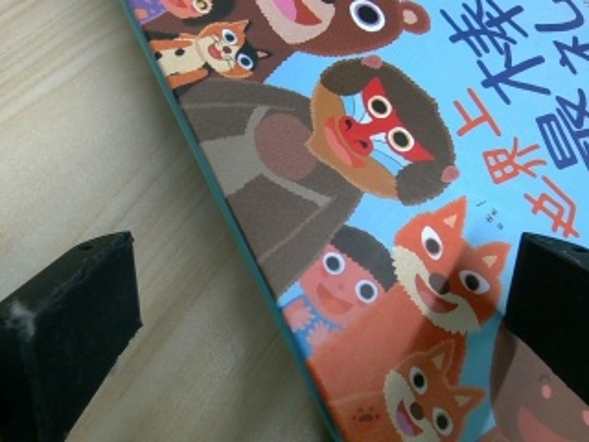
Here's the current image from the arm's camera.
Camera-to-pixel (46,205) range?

11.0 centimeters.

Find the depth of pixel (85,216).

11.2 centimeters.

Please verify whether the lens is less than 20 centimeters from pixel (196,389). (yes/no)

Yes.

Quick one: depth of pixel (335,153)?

9.3 centimeters.

